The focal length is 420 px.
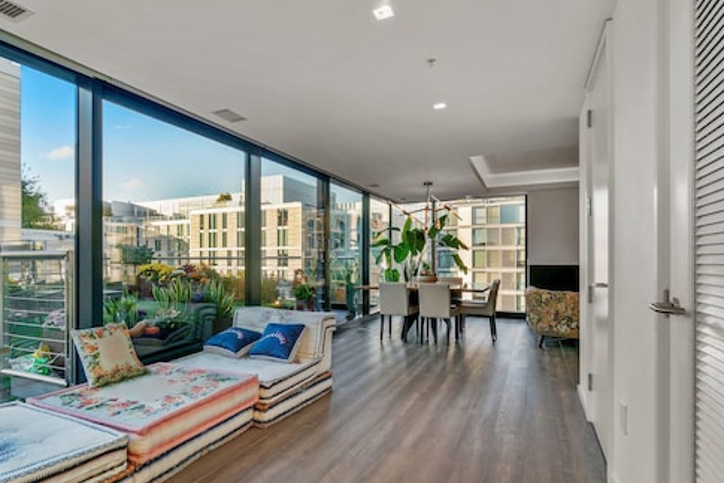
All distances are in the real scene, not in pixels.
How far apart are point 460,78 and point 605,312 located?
6.01 feet

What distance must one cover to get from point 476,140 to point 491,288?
2.42 m

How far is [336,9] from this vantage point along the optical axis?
7.41 feet

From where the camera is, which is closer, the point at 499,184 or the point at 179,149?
the point at 179,149

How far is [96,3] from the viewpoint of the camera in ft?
6.95

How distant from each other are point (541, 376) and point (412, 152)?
2845 millimetres

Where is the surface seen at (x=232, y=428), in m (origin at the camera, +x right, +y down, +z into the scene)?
(-0.87, 1.24, 2.68)

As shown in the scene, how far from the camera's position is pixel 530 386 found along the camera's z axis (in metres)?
3.98

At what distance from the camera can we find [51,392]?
255 centimetres

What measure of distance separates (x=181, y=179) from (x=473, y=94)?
2.65 metres

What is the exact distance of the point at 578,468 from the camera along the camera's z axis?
8.01 feet

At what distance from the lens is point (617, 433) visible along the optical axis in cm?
218

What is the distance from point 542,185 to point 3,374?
24.2 ft

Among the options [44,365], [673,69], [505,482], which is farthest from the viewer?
[44,365]

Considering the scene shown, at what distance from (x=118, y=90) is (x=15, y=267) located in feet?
4.96

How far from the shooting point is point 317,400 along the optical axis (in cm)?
351

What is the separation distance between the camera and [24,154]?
269cm

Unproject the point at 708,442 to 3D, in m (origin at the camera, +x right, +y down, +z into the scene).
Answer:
(0.94, 0.55, 1.20)

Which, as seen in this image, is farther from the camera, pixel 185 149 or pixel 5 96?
pixel 185 149

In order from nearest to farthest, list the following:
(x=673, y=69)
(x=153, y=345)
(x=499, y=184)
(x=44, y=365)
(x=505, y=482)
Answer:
1. (x=673, y=69)
2. (x=505, y=482)
3. (x=44, y=365)
4. (x=153, y=345)
5. (x=499, y=184)

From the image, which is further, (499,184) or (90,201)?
(499,184)

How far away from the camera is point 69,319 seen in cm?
287

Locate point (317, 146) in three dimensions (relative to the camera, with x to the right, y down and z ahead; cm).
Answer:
(-53, -108, 491)
